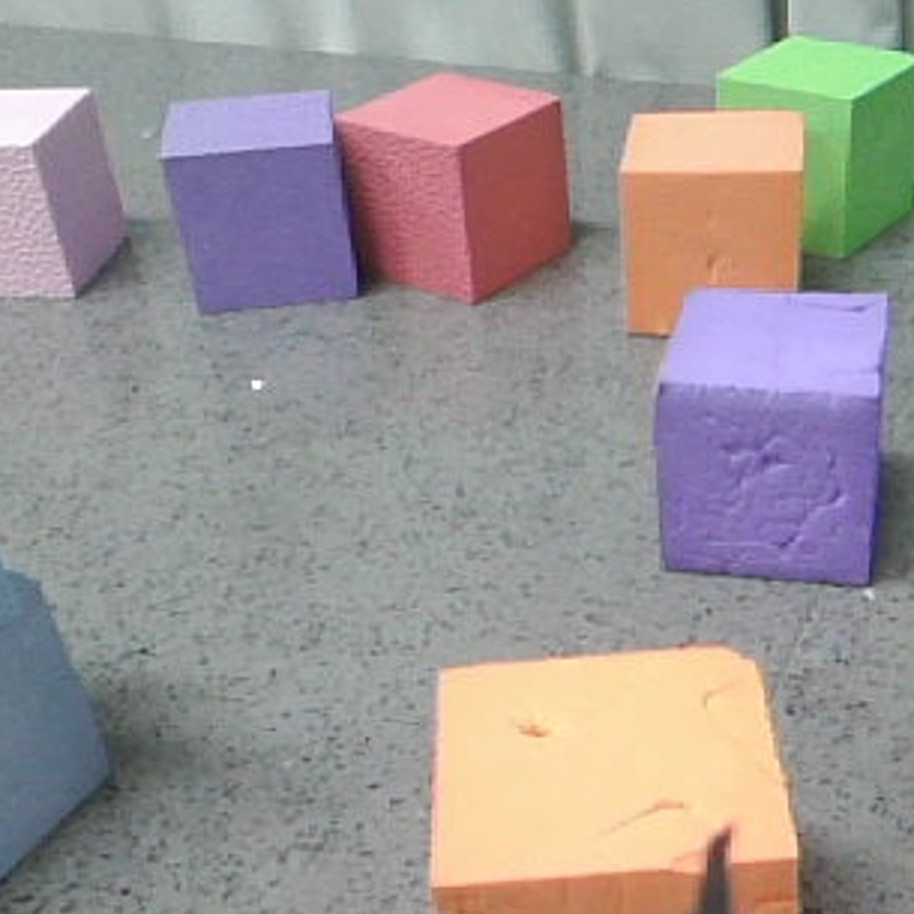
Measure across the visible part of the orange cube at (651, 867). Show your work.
True span ≈ 6.2 cm
Edges: (432, 885), (796, 856)
Span in the image = √((796 − 432)² + (885 − 856)²) = 365 px
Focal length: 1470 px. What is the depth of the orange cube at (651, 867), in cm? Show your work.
Depth = focal length × true span / span in the image = 1470 × 6.2 / 365 = 25.0 cm
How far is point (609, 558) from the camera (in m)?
0.425
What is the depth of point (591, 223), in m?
0.616
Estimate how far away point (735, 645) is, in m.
0.391
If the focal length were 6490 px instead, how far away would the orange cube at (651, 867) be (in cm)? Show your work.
Depth = focal length × true span / span in the image = 6490 × 6.2 / 365 = 110.2 cm
